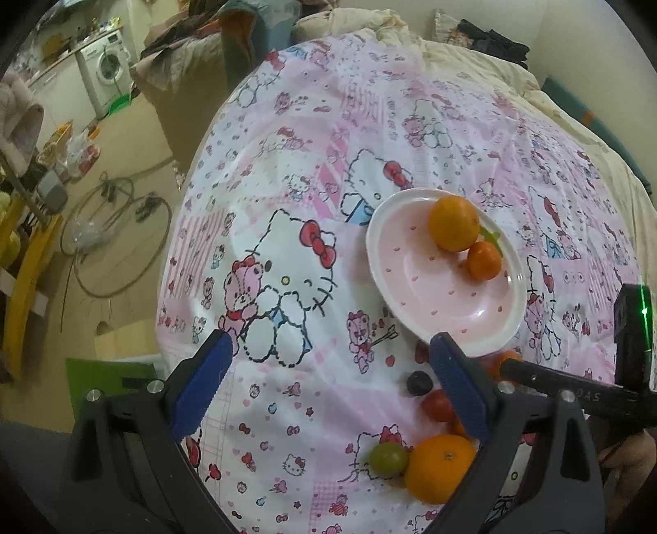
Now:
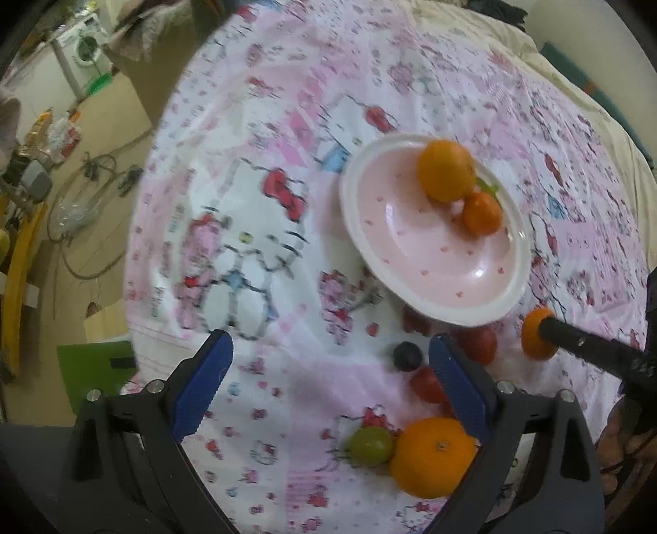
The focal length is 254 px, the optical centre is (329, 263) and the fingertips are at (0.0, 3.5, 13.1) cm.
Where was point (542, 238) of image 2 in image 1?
[538, 278]
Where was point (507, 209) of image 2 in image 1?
[507, 254]
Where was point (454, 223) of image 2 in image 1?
[460, 269]
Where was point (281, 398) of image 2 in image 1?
[313, 417]
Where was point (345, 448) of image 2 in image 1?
[365, 462]
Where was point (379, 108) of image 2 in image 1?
[395, 162]
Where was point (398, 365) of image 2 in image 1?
[411, 391]
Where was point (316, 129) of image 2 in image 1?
[342, 184]
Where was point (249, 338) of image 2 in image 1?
[287, 365]
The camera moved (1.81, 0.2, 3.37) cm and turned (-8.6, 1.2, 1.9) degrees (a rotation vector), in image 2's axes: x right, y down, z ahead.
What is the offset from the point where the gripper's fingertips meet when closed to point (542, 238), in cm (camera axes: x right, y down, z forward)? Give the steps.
In image 1: (538, 278)
Lens distortion: too large to triangulate
Depth by eye ~ 21.2 cm
Right of the camera ~ 24.2 cm
Down from the camera ~ -2.9 cm
Offset = (right, down, depth) - fingertips = (24.2, -2.9, 21.2) - (0.0, 3.5, 13.1) = (24.2, -6.4, 8.1) cm
Is that point where the fingertips would close? no
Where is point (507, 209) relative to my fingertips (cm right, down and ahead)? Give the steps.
In image 1: (507, 254)
Lens distortion: too large to triangulate
Depth by eye ~ 21.9 cm
Right of the camera ~ 19.1 cm
Down from the camera ~ -5.9 cm
Offset = (right, down, depth) - fingertips = (19.1, -5.9, 21.9) - (0.0, 3.5, 13.1) = (19.1, -9.4, 8.8) cm
Is that point where the fingertips would close? no
